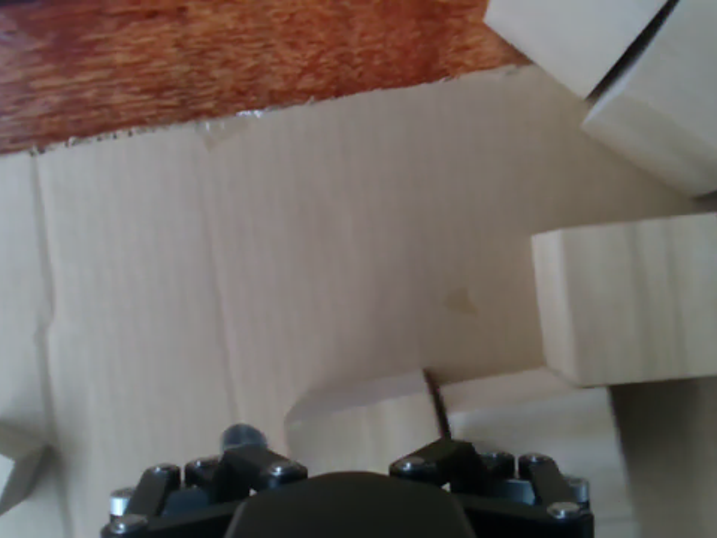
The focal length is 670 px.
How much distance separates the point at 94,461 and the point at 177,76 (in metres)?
0.189

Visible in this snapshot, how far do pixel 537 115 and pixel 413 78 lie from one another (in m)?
0.061

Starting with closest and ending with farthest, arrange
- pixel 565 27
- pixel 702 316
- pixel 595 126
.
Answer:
1. pixel 702 316
2. pixel 565 27
3. pixel 595 126

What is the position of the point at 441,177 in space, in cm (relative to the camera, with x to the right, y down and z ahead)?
(3.9, -4.3, 31.8)

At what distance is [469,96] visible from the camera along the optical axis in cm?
31.8

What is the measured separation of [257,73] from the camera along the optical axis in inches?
12.91

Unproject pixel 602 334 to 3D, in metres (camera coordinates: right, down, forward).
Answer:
(0.092, 0.024, 0.255)

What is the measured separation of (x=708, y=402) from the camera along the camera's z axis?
0.311 m

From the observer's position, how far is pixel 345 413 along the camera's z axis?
26.5cm

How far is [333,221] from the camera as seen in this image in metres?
0.320

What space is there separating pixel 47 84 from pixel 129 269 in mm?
101

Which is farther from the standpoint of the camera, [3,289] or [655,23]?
[3,289]

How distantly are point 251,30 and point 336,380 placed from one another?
0.174 metres

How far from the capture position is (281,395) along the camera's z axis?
32.0 cm

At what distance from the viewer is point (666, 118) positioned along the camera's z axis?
257mm

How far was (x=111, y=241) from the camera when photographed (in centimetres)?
32.5

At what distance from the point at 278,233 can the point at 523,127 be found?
4.95 inches

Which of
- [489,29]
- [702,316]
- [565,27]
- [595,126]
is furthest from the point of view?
[489,29]

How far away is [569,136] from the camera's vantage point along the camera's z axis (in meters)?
0.315

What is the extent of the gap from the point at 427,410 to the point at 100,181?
19.1 centimetres

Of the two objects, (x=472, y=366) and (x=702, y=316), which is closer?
(x=702, y=316)

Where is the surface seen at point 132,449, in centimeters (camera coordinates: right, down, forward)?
(-10.8, 8.6, 32.3)

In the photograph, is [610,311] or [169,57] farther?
[169,57]
